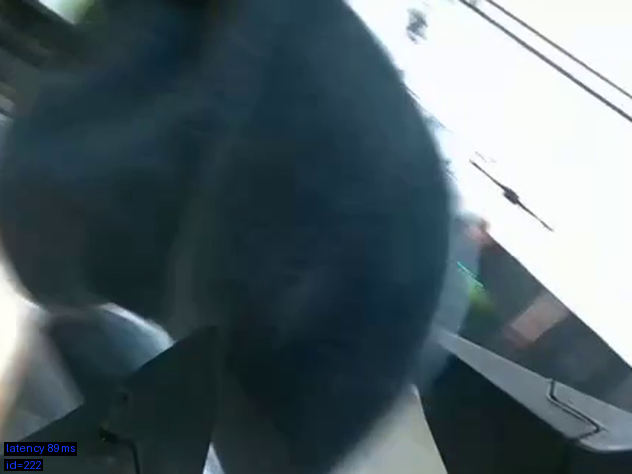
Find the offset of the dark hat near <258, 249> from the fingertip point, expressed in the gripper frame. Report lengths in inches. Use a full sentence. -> I can touch the dark hat near <258, 249> with my fingertips by moving 0.6 inches to the left, 0.7 inches up and 0.5 inches forward.
